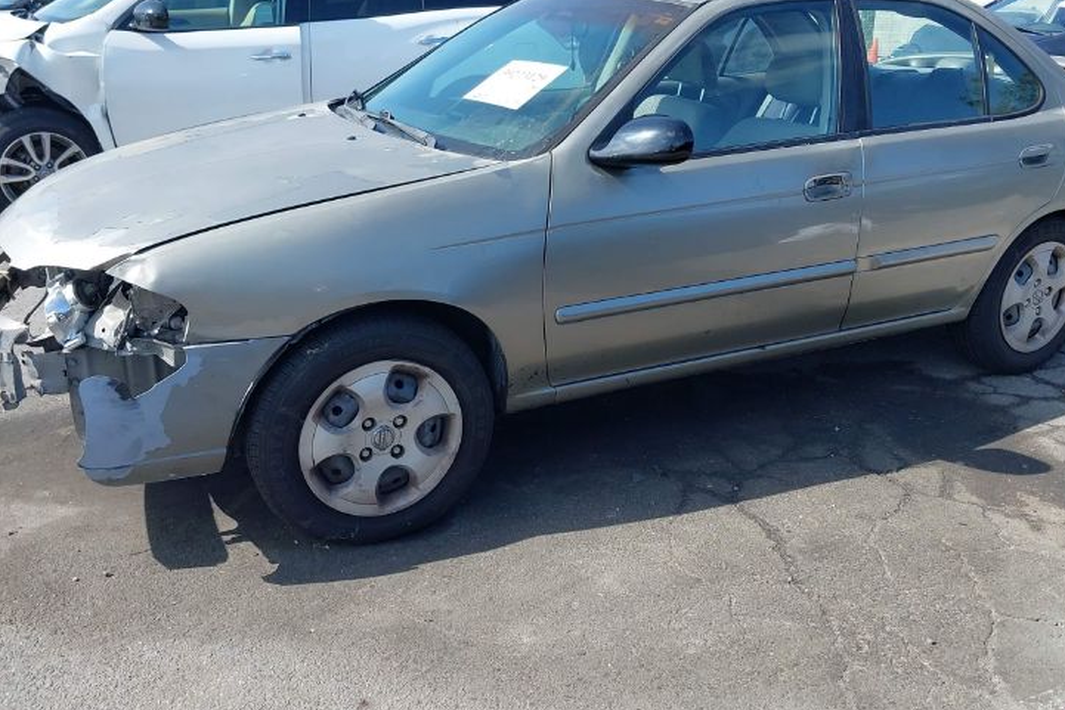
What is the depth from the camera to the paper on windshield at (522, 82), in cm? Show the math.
Edge pixels: (463, 98), (568, 67)
Physical size parallel to the image plane ≈ 40.7 cm
Size in the image = sqrt((568 - 463)^2 + (98 - 67)^2) = 109 px
Focal length ≈ 1070 px
Distance = focal length * physical size / size in the image = 1070 * 40.7 / 109 = 399.5 cm
